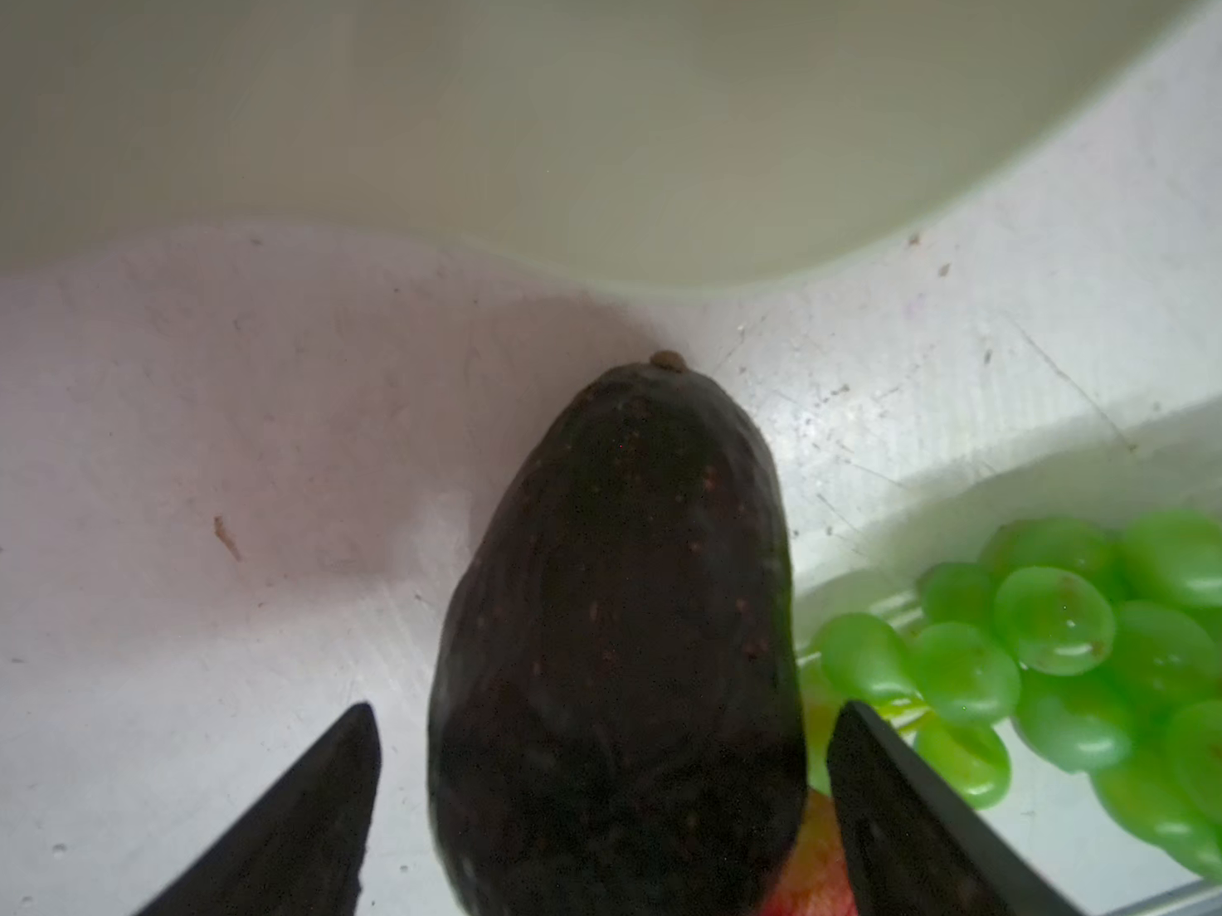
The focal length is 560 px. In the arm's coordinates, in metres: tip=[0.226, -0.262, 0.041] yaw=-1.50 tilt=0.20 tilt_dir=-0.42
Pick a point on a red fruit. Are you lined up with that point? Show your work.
Red fruit: at (808, 894)
Where the gripper would land: (577, 627)
Offset right in the picture ≈ 0.042 m
Offset up in the picture ≈ -0.037 m
Picture right, in the arm's axes = (cos(yaw), sin(yaw)) = (cos(-1.50), sin(-1.50)) = (0.071, -0.997)
Picture up, in the arm's axes = (-sin(yaw), cos(yaw)) = (0.997, 0.071)
Move = offset right * picture right + offset up * picture up = 0.042 * (0.071, -0.997) + (-0.037) * (0.997, 0.071) = (-0.034, -0.045) m
Target = tip + move = (0.226, -0.262) + (-0.034, -0.045) = (0.192, -0.307) m
Length of the move = sqrt((-0.034)^2 + (-0.045)^2) = 0.056 m
Lined up (within 0.02 m)? 0.056 >= 0.02, so no
